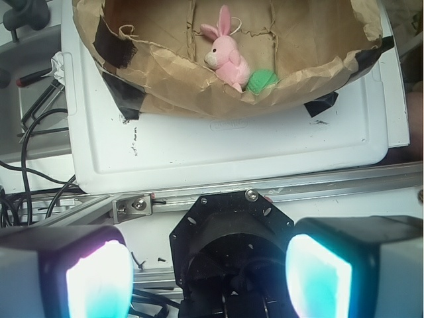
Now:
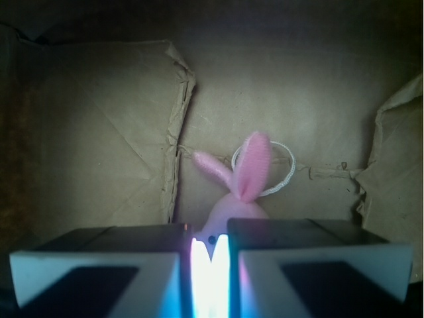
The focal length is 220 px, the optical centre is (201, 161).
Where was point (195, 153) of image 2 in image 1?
[201, 24]
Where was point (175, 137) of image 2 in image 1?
[190, 24]
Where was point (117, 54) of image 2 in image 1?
out of view
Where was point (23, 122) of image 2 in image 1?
[114, 28]
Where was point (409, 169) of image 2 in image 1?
[293, 25]
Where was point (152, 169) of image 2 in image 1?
[181, 42]
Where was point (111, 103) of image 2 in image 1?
[158, 16]
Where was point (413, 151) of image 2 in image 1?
[293, 16]
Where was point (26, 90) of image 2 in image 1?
[114, 13]
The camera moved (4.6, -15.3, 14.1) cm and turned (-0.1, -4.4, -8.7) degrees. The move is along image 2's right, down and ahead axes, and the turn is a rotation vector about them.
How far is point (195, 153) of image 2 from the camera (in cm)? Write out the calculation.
Same point in image 1: (201, 24)
Lens distortion: too large to triangulate
Depth by eye: about 10.8 cm
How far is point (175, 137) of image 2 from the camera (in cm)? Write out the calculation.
Same point in image 1: (190, 24)
Lens distortion: too large to triangulate
Depth by eye: about 12.0 cm
